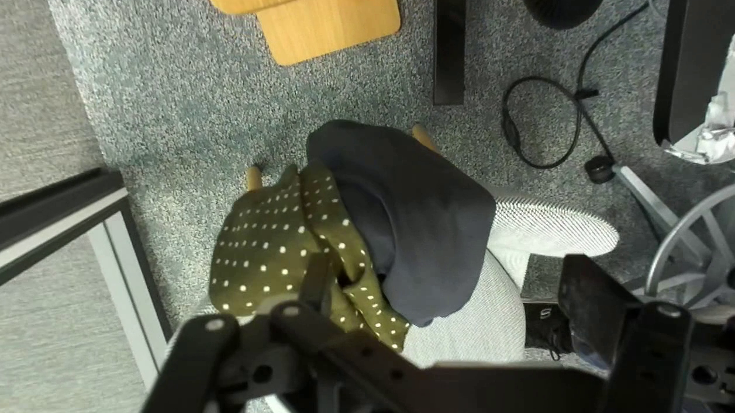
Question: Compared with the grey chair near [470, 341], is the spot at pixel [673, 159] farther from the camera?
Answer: yes

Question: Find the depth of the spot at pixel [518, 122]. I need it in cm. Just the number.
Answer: 114.0

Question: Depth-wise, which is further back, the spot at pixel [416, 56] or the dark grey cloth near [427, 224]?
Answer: spot at pixel [416, 56]

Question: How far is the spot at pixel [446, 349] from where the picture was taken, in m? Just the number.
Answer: 0.686

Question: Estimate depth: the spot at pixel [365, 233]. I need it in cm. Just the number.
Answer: 26.6

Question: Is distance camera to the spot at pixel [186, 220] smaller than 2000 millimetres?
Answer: yes

